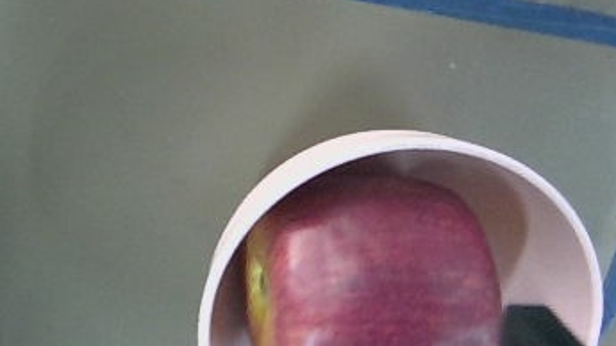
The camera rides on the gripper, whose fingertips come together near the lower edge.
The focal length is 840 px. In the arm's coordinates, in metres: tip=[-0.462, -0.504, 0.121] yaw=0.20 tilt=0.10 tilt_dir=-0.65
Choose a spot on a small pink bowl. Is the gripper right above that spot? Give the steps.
Small pink bowl: at (538, 239)
Going straight down, the gripper lands at: (204, 143)
Error right in the image ≈ 0.101 m
Error up in the image ≈ -0.025 m
Image right, in the arm's axes = (cos(yaw), sin(yaw)) = (cos(0.20), sin(0.20)) = (0.980, 0.199)
Image up, in the arm's axes = (-sin(yaw), cos(yaw)) = (-0.199, 0.980)
Move = error right × image right + error up × image up = 0.101 × (0.980, 0.199) + (-0.025) × (-0.199, 0.980) = (0.104, -0.004) m
Target = tip + move = (-0.462, -0.504) + (0.104, -0.004) = (-0.358, -0.508) m
Length of the move = √(0.104² + (-0.004)²) = 0.104 m
Lined up (within 0.02 m)? 0.104 ≥ 0.02, so no
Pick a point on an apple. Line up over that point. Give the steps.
Apple: at (368, 266)
Going straight down, the gripper lands at: (204, 143)
Error right in the image ≈ 0.040 m
Error up in the image ≈ -0.017 m
Image right, in the arm's axes = (cos(yaw), sin(yaw)) = (cos(0.20), sin(0.20)) = (0.980, 0.199)
Image up, in the arm's axes = (-sin(yaw), cos(yaw)) = (-0.199, 0.980)
Move = error right × image right + error up × image up = 0.040 × (0.980, 0.199) + (-0.017) × (-0.199, 0.980) = (0.043, -0.009) m
Target = tip + move = (-0.462, -0.504) + (0.043, -0.009) = (-0.419, -0.513) m
Length of the move = √(0.043² + (-0.009)²) = 0.044 m
Lined up to begin with (within 0.02 m)? 0.044 ≥ 0.02, so no
